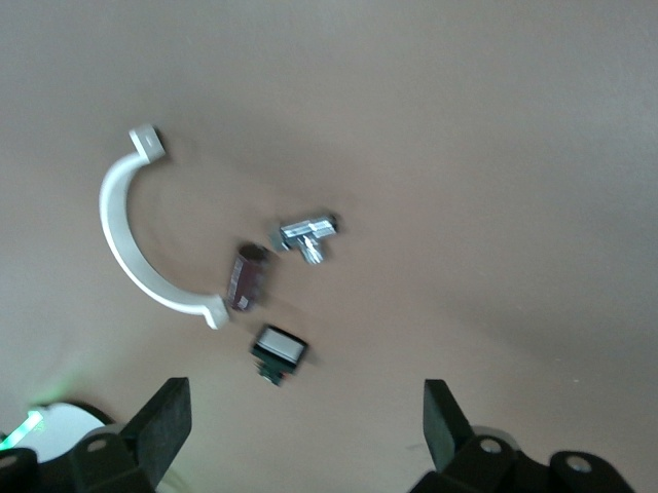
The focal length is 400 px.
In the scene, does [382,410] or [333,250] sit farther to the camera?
[382,410]

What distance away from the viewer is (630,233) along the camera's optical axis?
28.1cm

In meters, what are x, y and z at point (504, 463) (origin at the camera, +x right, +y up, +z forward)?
(0.043, -0.053, 0.098)

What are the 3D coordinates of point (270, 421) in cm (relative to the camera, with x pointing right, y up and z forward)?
(-7.3, -20.3, 47.1)

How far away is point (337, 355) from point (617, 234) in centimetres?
26.0

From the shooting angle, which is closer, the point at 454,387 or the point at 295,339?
the point at 454,387

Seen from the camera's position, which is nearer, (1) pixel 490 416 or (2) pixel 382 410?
(1) pixel 490 416

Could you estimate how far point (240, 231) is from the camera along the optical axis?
0.374 meters

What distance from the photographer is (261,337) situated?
0.396 metres

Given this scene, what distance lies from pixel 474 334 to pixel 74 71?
0.426 m

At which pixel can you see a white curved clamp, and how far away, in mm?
(129,241), 412 mm

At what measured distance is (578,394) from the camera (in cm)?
34.5

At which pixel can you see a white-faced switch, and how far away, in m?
[277, 350], 0.388 m

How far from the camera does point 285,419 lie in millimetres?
463

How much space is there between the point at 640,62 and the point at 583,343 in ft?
0.687

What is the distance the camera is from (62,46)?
0.347 meters

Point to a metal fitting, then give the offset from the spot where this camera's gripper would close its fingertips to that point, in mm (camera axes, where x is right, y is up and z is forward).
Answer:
(307, 235), offset (-10, 75, 167)

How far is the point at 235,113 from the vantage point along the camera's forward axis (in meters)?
0.327

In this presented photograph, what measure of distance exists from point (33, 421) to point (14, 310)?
0.603 feet

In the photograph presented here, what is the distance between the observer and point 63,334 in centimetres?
51.6
